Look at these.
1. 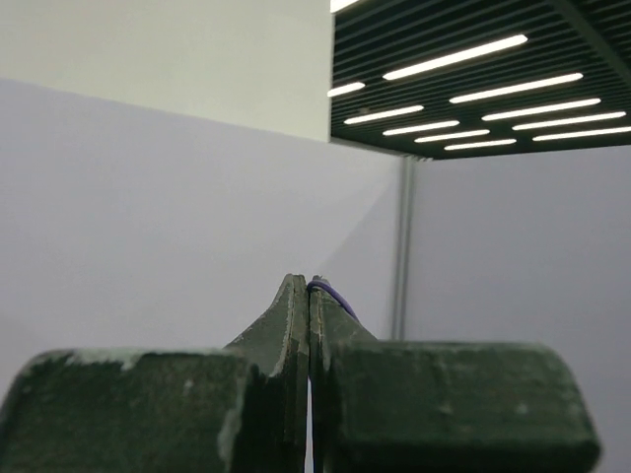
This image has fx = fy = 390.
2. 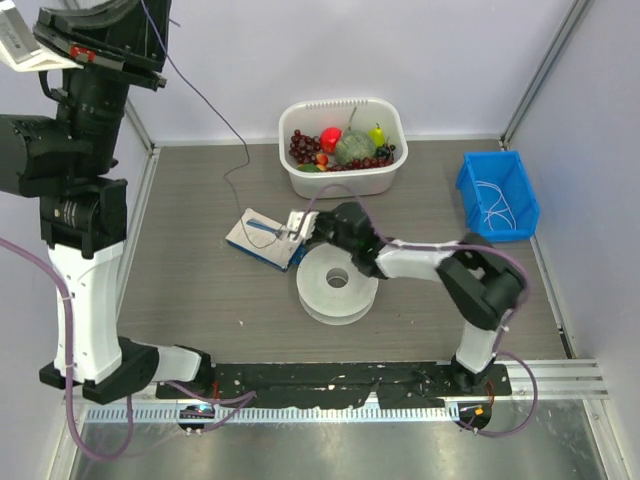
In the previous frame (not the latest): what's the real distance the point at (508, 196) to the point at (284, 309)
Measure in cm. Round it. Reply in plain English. The actual distance between the point at (508, 196) and the point at (284, 309) is close to 89 centimetres.
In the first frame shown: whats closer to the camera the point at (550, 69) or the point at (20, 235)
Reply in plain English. Looking at the point at (550, 69) and the point at (20, 235), the camera sits closer to the point at (20, 235).
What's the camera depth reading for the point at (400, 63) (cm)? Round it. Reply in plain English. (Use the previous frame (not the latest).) The point at (400, 63) appears at a camera distance of 351 centimetres.
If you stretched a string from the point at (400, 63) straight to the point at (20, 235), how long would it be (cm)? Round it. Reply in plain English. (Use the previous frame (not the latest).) In the real scene, the point at (400, 63) and the point at (20, 235) are separated by 356 centimetres, point to point.
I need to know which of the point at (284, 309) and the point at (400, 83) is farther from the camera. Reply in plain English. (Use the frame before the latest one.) Of the point at (284, 309) and the point at (400, 83), the camera is farther from the point at (400, 83).
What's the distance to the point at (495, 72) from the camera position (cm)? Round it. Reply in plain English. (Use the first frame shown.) Relative to the camera, the point at (495, 72) sits at a depth of 357 centimetres.
